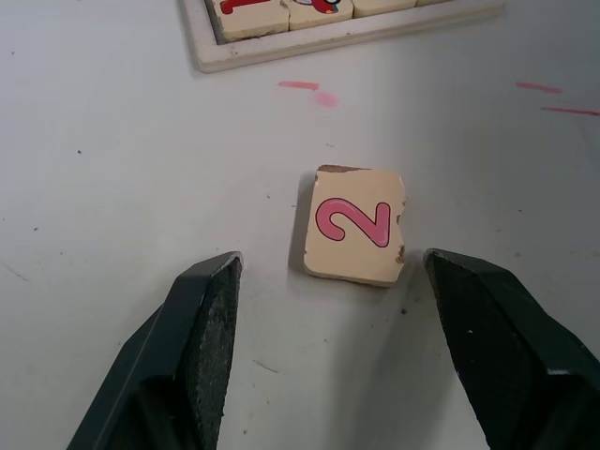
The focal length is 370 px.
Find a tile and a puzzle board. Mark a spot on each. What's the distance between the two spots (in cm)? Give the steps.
Tile: pixel (354, 244), depth ≈ 10.4 cm
Puzzle board: pixel (238, 21), depth ≈ 14.2 cm
Offset across the image ≈ 9.3 cm
Depth offset = 14.2 - 10.4 = 3.8 cm
Distance = √(offset across the image² + depth offset²) = √(9.3² + 3.8²) = 10.0 cm
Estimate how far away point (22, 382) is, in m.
0.090
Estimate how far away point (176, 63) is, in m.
0.139
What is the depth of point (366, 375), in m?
0.093
